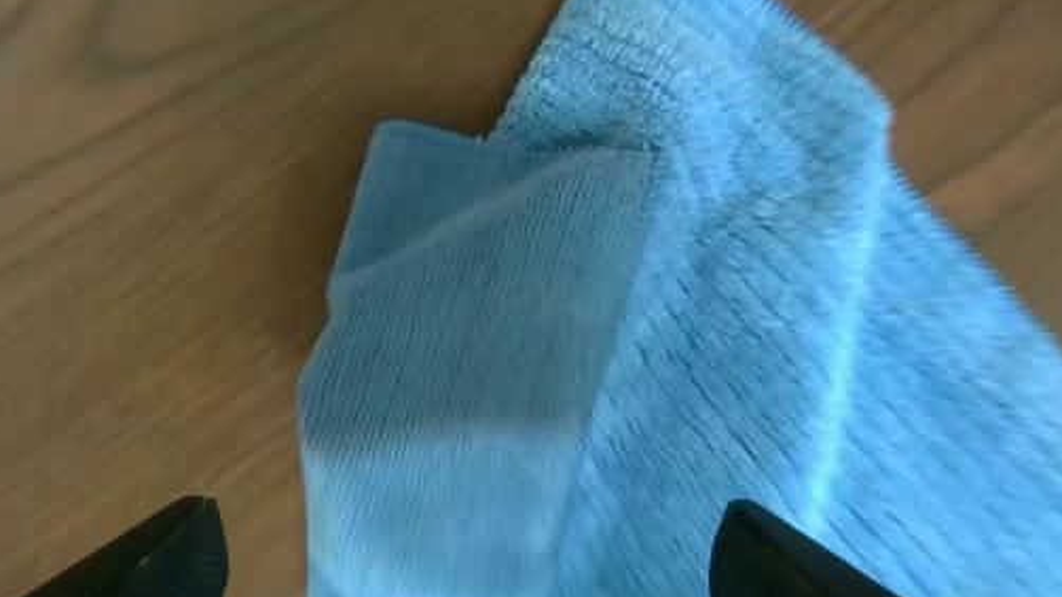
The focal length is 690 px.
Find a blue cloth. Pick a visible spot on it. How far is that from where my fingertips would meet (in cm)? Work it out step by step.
Where the fingertips would meet: pixel (456, 535), depth ≈ 9.5 cm
Blue cloth: pixel (671, 320), depth ≈ 19.9 cm
Ahead = object depth − fingertip depth = 19.9 − 9.5 = 10.4 cm
Right of the fingertips ≈ 6.1 cm
Down from the fingertips ≈ -2.5 cm
Straight-line distance = √(ahead² + right² + down²) = √(10.4² + 6.1² + (-2.5)²) = 12.3 cm
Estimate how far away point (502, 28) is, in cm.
24.5
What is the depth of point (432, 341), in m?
0.184
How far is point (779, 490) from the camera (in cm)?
18.9
